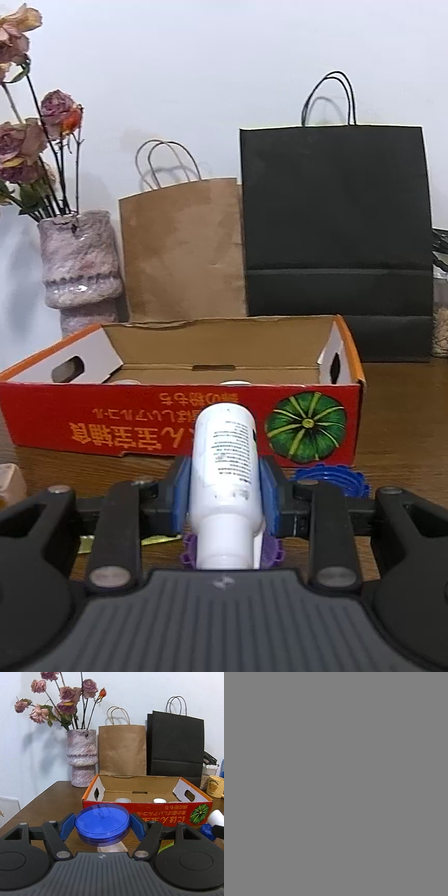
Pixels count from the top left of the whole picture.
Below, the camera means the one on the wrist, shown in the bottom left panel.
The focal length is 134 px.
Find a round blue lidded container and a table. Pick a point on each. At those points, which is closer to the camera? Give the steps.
Round blue lidded container: at (101, 823), depth ≈ 13.5 cm
Table: at (53, 799), depth ≈ 45.1 cm
Compare the depths: 13.5 < 45.1
Answer: round blue lidded container
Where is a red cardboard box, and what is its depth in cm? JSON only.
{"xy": [147, 811], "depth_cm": 27.2}
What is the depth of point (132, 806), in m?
0.27
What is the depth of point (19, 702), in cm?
41.0
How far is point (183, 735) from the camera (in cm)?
45.2
